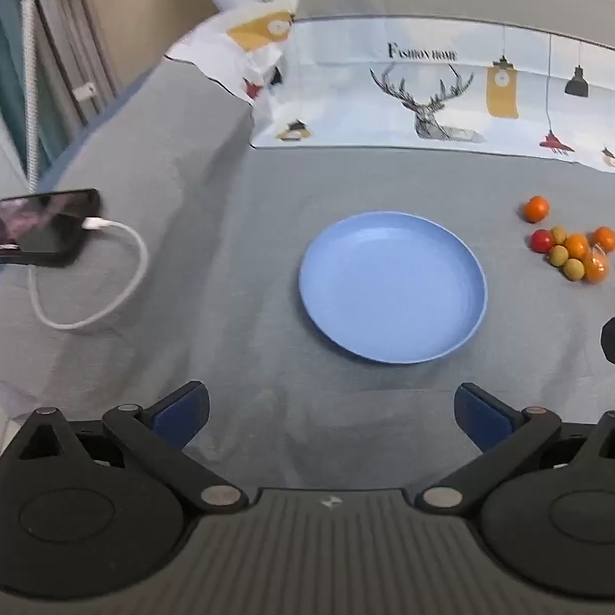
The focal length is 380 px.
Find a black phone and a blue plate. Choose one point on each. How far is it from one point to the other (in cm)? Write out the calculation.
Black phone: at (39, 229), depth: about 24.3 cm
Blue plate: at (391, 286), depth: about 40.8 cm
Difference across the image: about 31.5 cm
Depth difference = 40.8 - 24.3 = 16.5 cm
Straight-line distance = sqrt(difference across the image^2 + depth difference^2) = sqrt(31.5^2 + 16.5^2) = 35.6 cm
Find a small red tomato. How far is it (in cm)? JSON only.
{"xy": [541, 240], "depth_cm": 42.9}
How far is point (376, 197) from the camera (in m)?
0.503
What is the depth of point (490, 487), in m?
0.061
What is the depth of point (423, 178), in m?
0.525
